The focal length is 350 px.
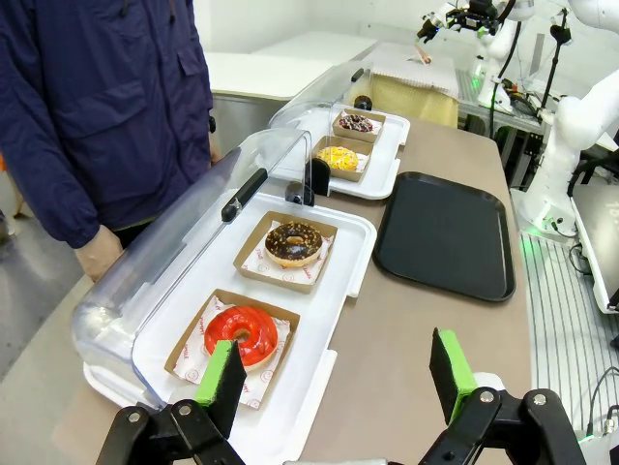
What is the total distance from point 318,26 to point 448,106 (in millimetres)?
1458

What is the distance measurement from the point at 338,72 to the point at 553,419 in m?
0.956

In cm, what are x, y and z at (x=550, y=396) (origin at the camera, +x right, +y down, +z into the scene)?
(7.4, 4.9, 8.2)

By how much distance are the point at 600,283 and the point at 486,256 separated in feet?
1.375

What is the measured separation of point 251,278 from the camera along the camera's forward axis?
53.8 cm

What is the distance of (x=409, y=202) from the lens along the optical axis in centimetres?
72.2

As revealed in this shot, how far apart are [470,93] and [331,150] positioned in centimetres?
150.9

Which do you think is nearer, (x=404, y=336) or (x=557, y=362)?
(x=404, y=336)

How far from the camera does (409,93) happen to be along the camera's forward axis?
176.4 cm

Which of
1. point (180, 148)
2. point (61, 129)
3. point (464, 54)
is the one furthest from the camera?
point (464, 54)

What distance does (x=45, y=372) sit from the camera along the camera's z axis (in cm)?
110.8

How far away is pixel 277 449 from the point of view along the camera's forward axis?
0.351 meters

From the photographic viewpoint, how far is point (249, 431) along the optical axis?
1.197 ft

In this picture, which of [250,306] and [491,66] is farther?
[491,66]

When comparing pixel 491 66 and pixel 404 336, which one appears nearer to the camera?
pixel 404 336

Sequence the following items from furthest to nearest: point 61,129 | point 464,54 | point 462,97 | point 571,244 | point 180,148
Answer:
point 464,54 → point 462,97 → point 571,244 → point 180,148 → point 61,129

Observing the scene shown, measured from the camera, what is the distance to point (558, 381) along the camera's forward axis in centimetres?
53.9

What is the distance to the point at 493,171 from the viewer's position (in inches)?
34.04

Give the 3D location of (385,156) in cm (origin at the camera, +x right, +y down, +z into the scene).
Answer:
(19.2, -20.5, 85.8)

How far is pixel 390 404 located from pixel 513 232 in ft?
1.589

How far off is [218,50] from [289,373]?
178.5 centimetres

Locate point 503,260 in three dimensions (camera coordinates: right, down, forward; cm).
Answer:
(37.6, 4.3, 60.8)

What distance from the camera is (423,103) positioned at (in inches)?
69.50
